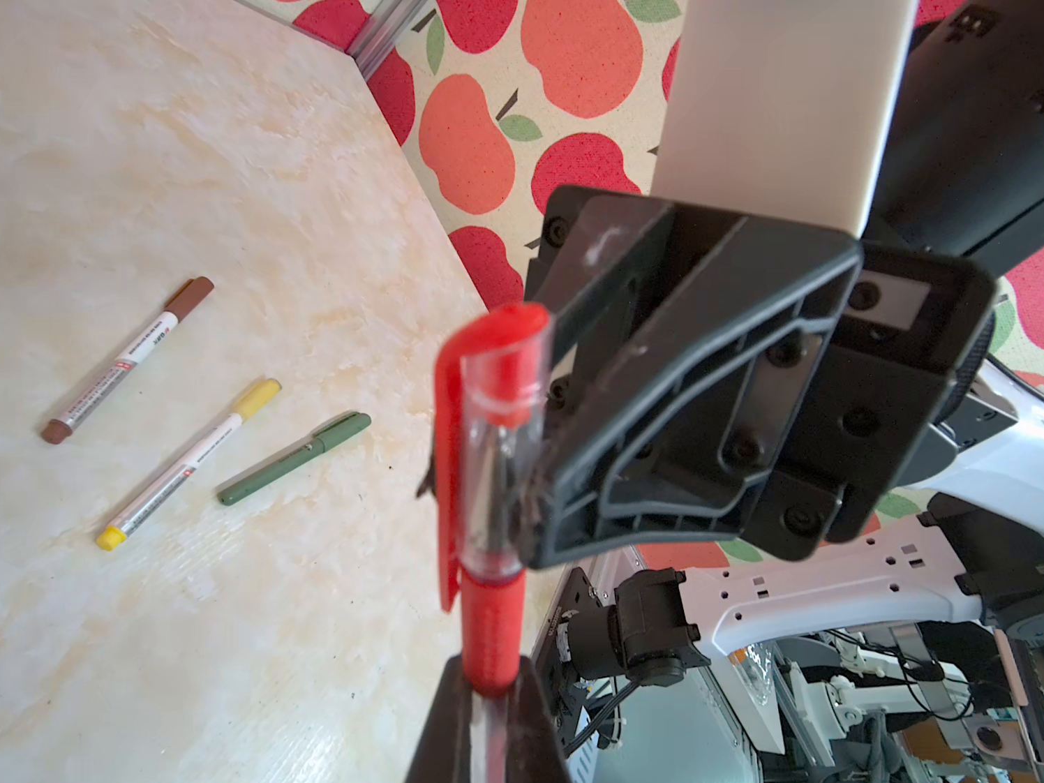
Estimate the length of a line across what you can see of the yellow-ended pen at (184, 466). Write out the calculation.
Real span ~ 13.9 cm
Edge pixels: (101, 547), (274, 379)
Span in the image = sqrt((274 - 101)**2 + (547 - 379)**2) = 241 px
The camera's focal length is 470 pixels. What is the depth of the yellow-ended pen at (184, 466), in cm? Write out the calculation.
Depth = focal length * real span / span in the image = 470 * 13.9 / 241 = 27.1 cm
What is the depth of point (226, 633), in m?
0.265
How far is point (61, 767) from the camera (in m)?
0.197
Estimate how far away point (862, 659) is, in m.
1.094
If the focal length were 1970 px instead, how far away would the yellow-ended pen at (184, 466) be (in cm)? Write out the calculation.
Depth = focal length * real span / span in the image = 1970 * 13.9 / 241 = 113.6 cm
